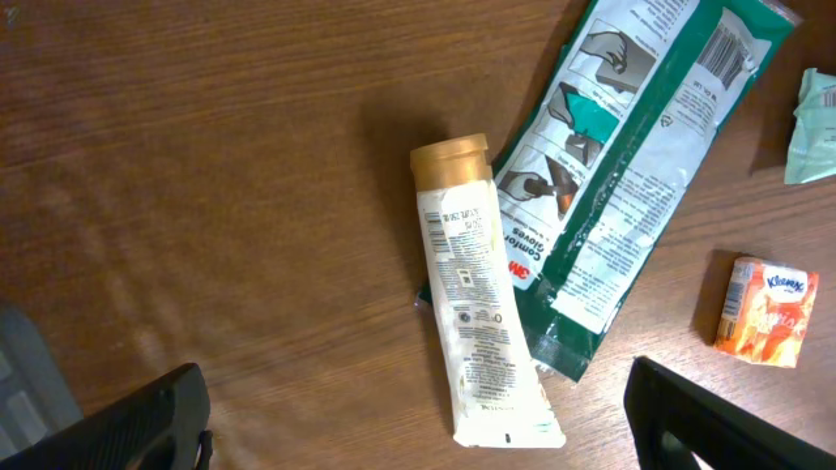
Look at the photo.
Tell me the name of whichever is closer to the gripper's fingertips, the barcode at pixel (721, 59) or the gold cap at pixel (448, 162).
the gold cap
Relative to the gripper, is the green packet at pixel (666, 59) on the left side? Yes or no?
no
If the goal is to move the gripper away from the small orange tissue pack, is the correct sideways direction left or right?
left
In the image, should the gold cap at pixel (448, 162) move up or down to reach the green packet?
up
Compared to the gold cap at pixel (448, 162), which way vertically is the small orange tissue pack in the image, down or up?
down
